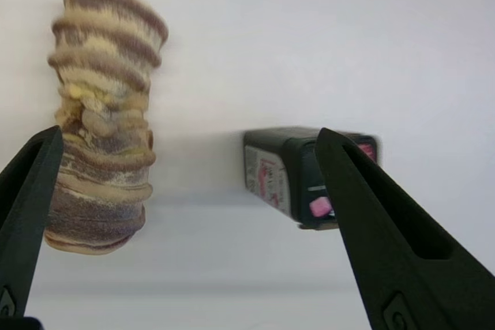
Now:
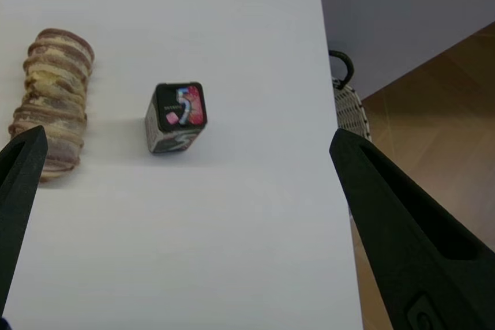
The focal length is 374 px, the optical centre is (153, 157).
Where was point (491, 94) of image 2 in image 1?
out of view
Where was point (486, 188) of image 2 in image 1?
out of view
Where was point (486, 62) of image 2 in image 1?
out of view
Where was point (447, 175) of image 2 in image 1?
out of view
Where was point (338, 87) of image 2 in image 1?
out of view
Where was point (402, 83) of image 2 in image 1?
out of view
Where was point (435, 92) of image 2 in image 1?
out of view
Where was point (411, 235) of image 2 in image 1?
on the gripper
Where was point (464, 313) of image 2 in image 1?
on the gripper
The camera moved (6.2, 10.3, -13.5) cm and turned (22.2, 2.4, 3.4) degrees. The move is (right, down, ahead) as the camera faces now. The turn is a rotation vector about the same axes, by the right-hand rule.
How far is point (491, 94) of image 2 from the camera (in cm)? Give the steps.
Same point in image 1: out of view, so can't triangulate
Estimated depth ≈ 162.2 cm
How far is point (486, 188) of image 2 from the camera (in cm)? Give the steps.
Same point in image 1: out of view, so can't triangulate
Estimated depth ≈ 145.5 cm
